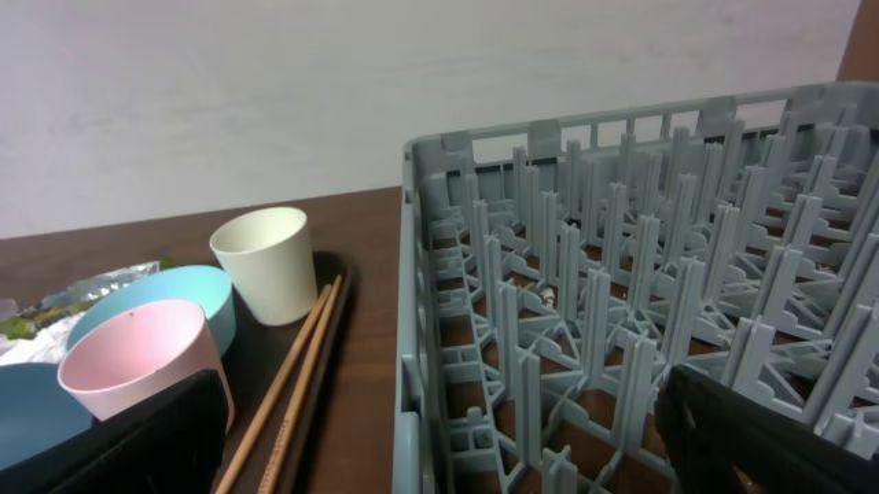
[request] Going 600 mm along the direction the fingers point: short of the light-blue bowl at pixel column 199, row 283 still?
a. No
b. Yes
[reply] a
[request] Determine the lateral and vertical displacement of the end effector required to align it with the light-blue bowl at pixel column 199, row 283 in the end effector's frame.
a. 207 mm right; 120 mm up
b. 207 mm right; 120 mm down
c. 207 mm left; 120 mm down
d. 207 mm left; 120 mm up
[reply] c
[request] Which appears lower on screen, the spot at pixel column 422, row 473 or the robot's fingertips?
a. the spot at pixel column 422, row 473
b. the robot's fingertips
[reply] a
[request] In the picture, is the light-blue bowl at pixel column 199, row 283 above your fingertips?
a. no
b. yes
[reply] b
